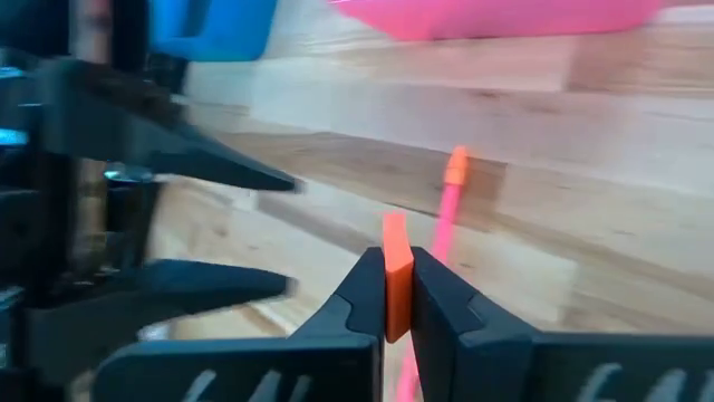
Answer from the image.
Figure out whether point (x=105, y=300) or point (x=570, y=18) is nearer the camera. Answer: point (x=105, y=300)
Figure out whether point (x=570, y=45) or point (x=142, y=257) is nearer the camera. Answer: point (x=570, y=45)
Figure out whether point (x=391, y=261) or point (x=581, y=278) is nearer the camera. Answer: point (x=391, y=261)
